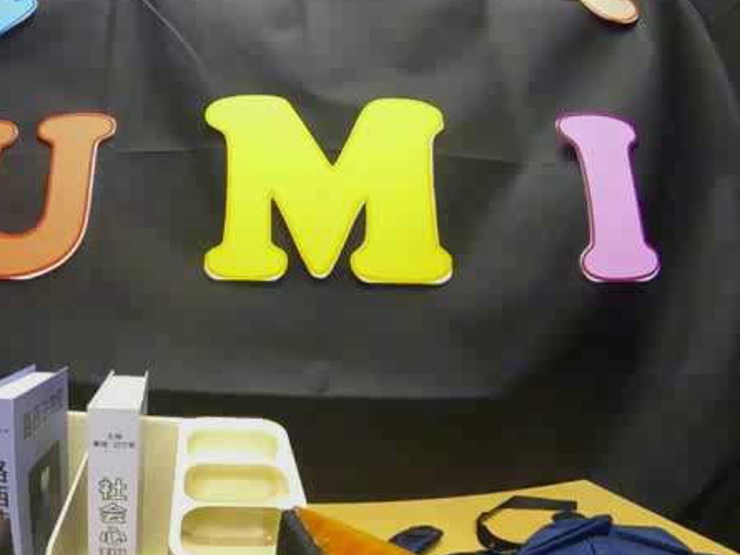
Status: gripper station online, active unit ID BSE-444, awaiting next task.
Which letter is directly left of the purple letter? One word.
M
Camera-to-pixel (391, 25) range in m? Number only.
0.795
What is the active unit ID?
BSE-444
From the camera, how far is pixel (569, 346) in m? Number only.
0.761
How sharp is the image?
slightly soft, with compression blur
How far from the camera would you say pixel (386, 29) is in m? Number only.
0.793
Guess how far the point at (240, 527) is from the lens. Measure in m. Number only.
0.342
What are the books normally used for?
reading
